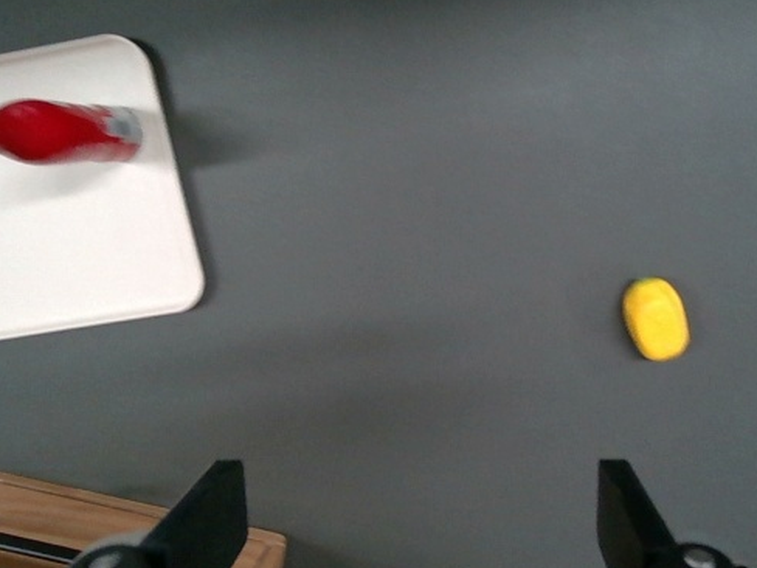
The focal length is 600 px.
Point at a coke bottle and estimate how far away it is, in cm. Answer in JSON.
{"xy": [44, 132], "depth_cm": 44.4}
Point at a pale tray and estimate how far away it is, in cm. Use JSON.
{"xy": [73, 242], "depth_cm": 58.6}
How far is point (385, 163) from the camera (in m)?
0.562
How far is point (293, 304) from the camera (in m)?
0.591
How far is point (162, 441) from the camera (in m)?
0.626
